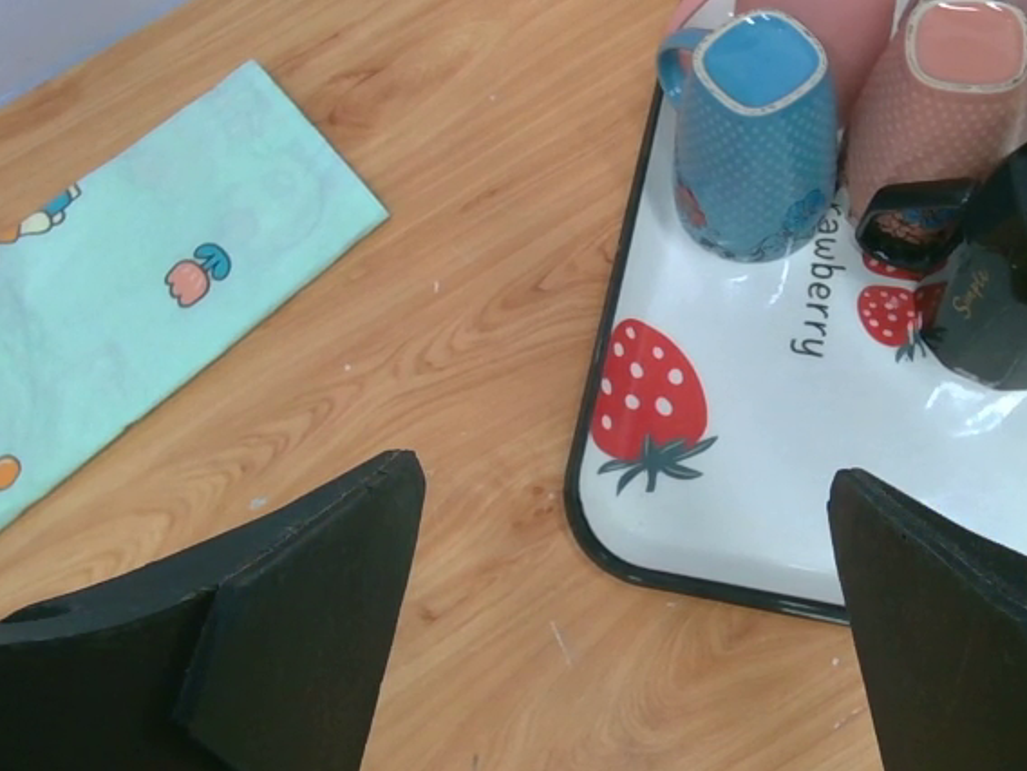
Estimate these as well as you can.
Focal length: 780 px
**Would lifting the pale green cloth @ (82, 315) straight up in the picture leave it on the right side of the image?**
No.

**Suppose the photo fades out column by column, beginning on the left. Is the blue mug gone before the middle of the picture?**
No.

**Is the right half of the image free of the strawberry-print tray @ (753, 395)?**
No.

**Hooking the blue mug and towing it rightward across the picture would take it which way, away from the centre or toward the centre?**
Away from the centre.

